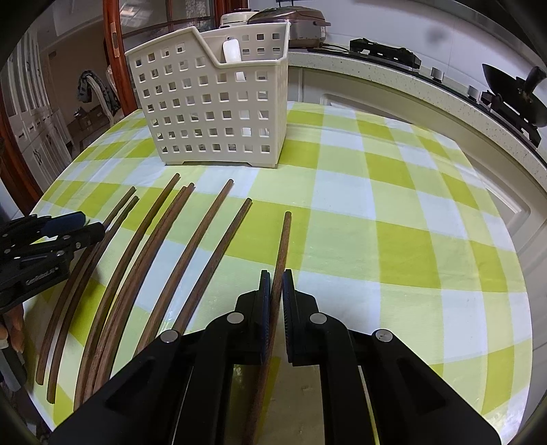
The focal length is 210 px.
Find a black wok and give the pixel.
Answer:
(513, 96)

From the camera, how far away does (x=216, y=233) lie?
0.158 meters

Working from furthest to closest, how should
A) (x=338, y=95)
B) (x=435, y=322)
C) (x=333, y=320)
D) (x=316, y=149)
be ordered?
(x=338, y=95)
(x=316, y=149)
(x=435, y=322)
(x=333, y=320)

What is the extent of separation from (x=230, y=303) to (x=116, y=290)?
0.311 ft

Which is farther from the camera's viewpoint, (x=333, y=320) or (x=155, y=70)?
(x=155, y=70)

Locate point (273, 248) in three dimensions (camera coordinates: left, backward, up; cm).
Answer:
(0.1, -15.0, -1.6)

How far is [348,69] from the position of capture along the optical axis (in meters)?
0.344

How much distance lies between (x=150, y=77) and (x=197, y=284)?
19.0 cm

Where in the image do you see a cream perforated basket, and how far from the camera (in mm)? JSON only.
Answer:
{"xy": [212, 102], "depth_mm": 158}

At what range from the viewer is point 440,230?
6.12 inches

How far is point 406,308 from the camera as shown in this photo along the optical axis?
0.115 metres

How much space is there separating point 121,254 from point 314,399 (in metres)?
0.179

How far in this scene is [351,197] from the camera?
0.599 feet

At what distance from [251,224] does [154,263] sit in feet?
0.271

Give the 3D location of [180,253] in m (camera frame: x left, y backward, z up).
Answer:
(0.071, -0.147, -0.021)

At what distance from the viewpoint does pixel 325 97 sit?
1.504ft

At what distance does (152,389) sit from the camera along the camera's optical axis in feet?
0.126

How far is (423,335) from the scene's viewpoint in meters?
0.101

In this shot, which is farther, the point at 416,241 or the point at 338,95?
the point at 338,95
